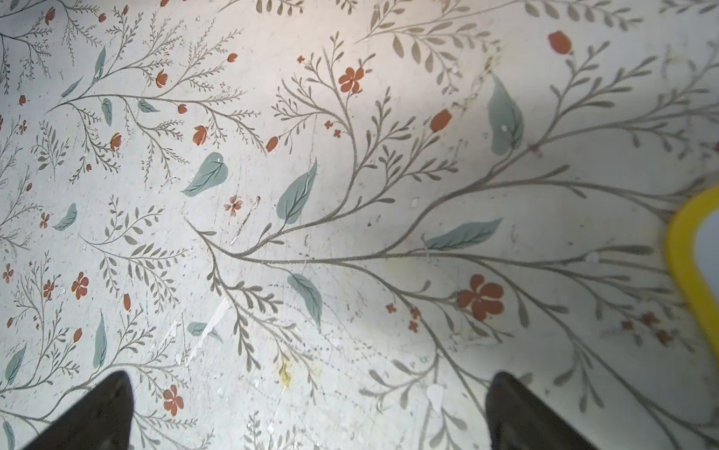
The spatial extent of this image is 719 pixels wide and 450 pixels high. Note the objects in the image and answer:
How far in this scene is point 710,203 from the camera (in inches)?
5.01

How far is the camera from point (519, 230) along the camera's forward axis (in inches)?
5.74

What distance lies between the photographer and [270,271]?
17.9 cm

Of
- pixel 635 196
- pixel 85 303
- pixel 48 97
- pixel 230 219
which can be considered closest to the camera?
pixel 635 196

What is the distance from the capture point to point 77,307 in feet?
0.73

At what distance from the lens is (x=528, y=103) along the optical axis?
0.15m

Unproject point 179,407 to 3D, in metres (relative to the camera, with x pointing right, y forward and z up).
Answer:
(-0.096, 0.189, -0.089)

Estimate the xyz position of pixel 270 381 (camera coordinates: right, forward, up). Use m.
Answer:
(-0.043, 0.173, -0.068)

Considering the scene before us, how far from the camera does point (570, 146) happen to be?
143mm

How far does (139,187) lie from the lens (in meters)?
0.21

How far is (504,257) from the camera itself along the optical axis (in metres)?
0.15

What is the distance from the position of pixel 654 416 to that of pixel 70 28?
0.41 m

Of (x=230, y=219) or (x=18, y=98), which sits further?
(x=18, y=98)

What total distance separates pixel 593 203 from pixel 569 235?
0.043 feet

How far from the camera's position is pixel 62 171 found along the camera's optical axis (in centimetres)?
24.3

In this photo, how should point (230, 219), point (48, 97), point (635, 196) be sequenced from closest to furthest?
point (635, 196) < point (230, 219) < point (48, 97)

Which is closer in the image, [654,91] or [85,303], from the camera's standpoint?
[654,91]

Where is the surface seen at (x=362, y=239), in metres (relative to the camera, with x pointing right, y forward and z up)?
(0.000, 0.165, -0.005)

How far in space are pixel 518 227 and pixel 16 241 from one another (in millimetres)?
343

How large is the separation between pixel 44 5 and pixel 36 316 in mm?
255

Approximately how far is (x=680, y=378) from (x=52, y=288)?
328mm

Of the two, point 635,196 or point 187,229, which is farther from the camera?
point 187,229

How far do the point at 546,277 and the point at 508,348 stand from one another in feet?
0.09
